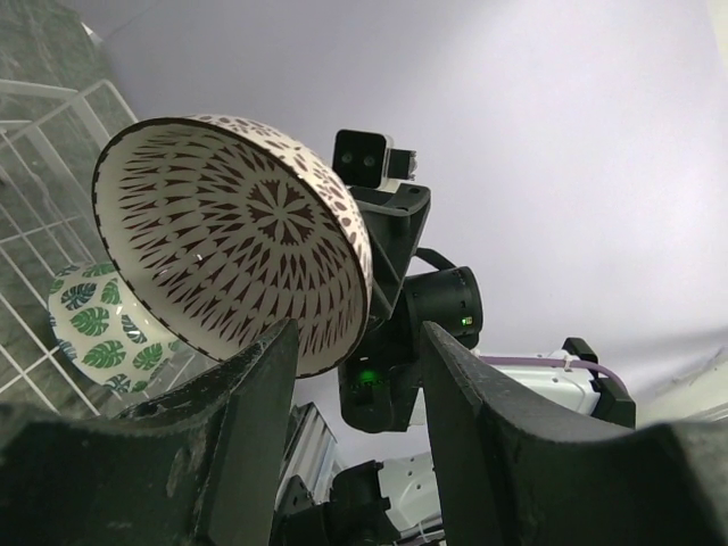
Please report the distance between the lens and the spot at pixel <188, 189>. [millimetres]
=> 192 mm
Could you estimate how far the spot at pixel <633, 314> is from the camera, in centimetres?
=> 77.4 cm
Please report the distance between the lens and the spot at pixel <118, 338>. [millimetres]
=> 336 mm
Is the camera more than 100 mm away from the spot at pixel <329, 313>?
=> Yep
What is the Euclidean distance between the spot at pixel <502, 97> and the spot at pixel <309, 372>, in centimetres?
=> 64.6 cm
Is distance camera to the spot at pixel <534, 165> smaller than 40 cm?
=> Nope
